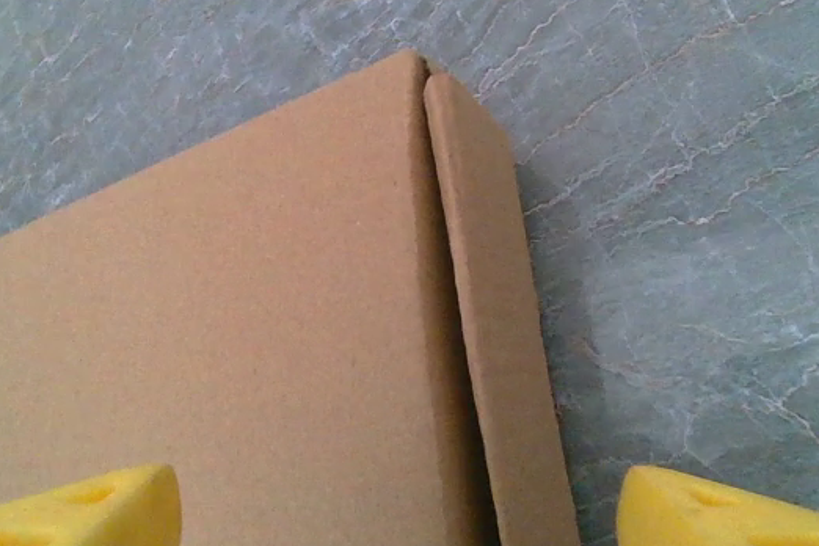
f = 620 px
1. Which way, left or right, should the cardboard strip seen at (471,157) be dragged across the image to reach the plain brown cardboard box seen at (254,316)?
left
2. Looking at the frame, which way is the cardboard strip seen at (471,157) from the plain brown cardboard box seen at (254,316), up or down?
up
